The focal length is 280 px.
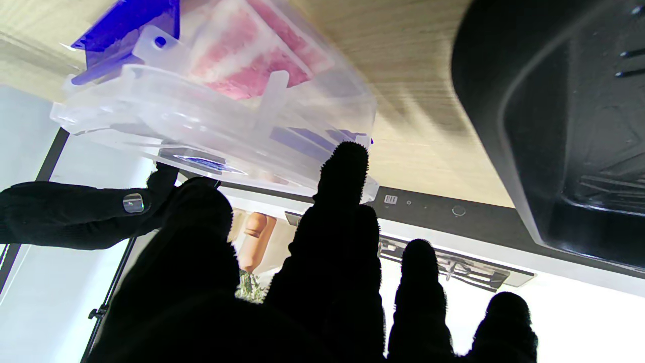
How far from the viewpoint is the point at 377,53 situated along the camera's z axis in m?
0.15

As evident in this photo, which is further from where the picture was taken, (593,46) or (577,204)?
(577,204)

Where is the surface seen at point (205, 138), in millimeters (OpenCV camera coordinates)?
(-46, -16, 101)

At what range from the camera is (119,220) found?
252 mm

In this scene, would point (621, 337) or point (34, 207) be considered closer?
point (34, 207)

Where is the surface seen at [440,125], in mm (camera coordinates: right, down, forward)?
(86, -44, 213)

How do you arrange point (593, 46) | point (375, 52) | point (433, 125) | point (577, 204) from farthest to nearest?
point (577, 204) > point (433, 125) > point (375, 52) > point (593, 46)

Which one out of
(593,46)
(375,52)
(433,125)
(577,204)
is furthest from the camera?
(577,204)

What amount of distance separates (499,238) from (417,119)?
0.36m

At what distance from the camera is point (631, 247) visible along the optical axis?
0.28 meters

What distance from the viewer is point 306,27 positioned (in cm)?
13.8

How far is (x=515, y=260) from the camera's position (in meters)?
0.44

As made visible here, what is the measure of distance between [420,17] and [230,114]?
0.294ft

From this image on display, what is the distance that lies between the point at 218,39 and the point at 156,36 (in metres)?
0.03

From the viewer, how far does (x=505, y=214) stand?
466mm

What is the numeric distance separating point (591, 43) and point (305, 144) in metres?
0.12

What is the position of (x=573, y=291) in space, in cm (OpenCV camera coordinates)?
(35.6, 15.9, 39.6)

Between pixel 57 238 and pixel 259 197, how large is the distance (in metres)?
0.47

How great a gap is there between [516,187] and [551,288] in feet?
1.36

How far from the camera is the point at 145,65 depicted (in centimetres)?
9.3

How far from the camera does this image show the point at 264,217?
0.70 metres

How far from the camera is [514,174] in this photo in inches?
4.09
